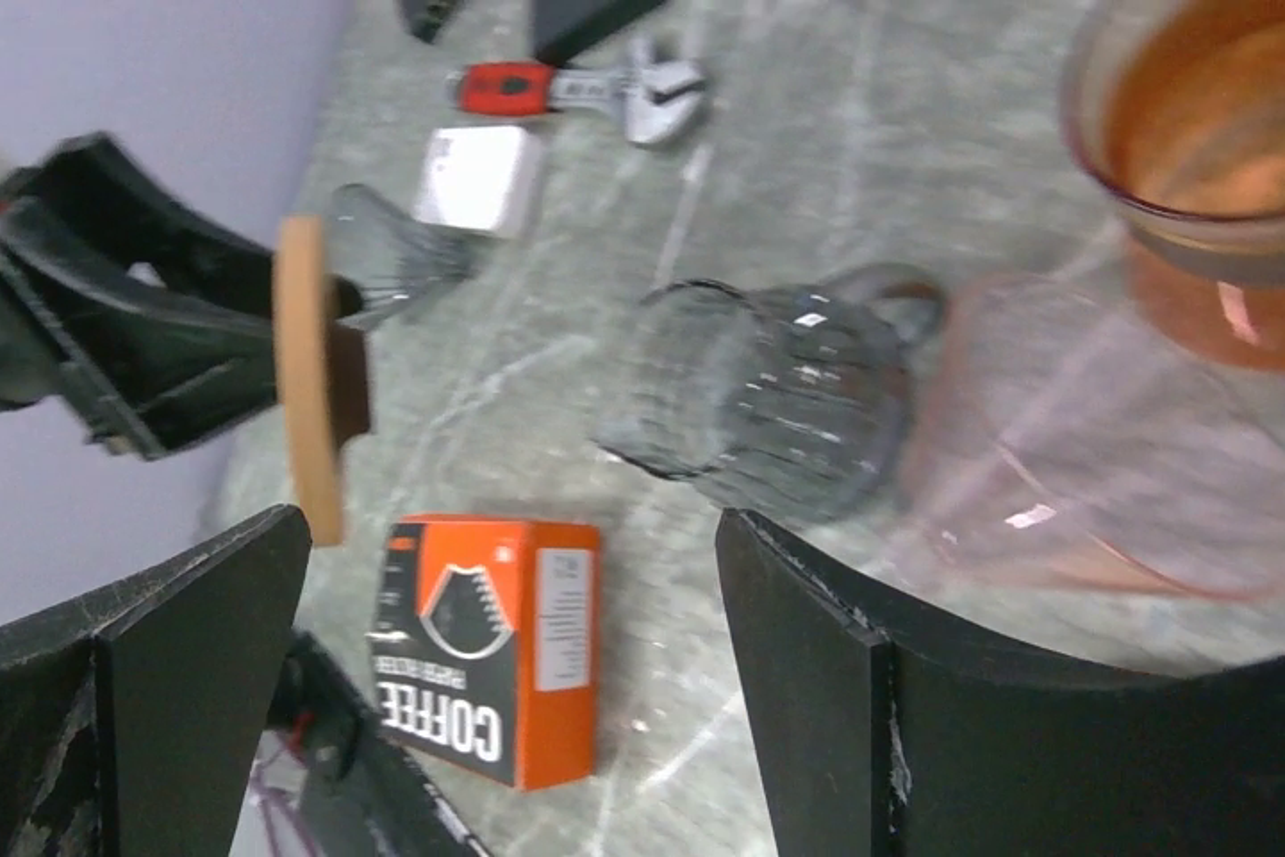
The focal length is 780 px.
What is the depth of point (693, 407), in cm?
28.9
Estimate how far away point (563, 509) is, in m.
0.460
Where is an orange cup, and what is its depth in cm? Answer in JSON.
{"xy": [1202, 161], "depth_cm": 26.1}
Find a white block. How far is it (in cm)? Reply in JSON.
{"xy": [480, 179], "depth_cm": 52.4}
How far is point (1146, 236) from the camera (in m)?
0.191
